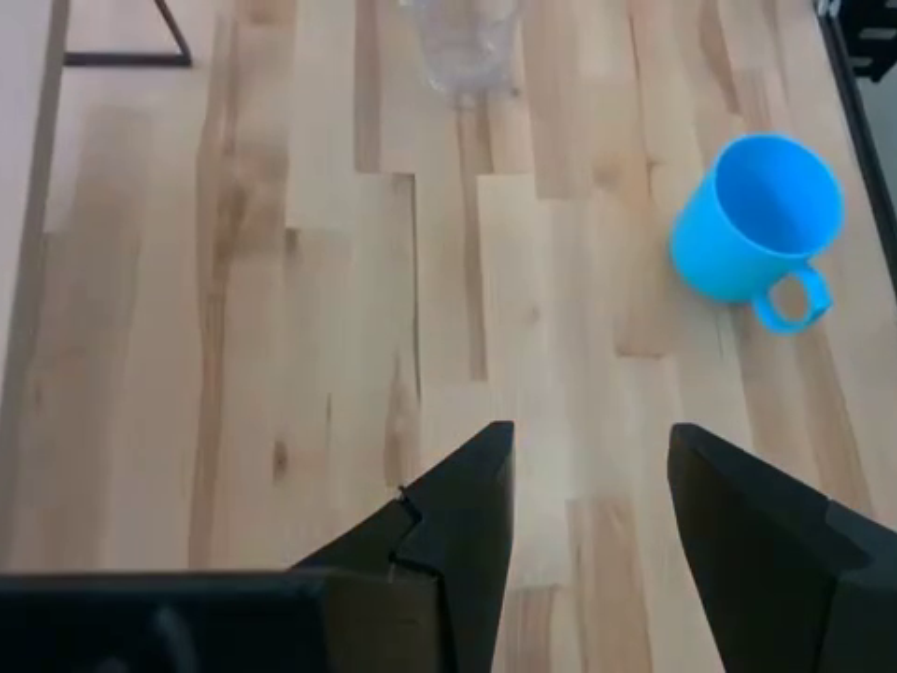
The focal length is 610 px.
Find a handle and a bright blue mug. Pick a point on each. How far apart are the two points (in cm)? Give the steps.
Handle: pixel (782, 326), depth: about 40.3 cm
Bright blue mug: pixel (761, 215), depth: about 43.1 cm
Gap in the image plane: about 8.0 cm
Depth gap = 43.1 - 40.3 = 2.8 cm
Total distance = sqrt(gap in the image plane^2 + depth gap^2) = sqrt(8.0^2 + 2.8^2) = 8.5 cm
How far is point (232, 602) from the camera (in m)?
0.035
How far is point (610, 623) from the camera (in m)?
0.360
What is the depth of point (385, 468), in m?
0.369
